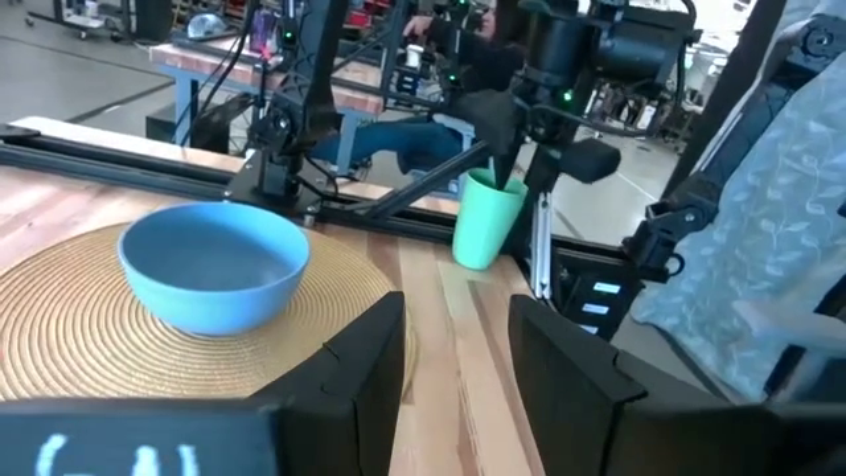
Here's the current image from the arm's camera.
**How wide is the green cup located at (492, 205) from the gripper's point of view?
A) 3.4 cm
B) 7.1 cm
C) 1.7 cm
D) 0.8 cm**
B

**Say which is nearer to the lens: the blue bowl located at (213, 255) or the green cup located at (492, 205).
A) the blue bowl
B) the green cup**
A

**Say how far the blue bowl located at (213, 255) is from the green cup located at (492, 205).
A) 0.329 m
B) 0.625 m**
A

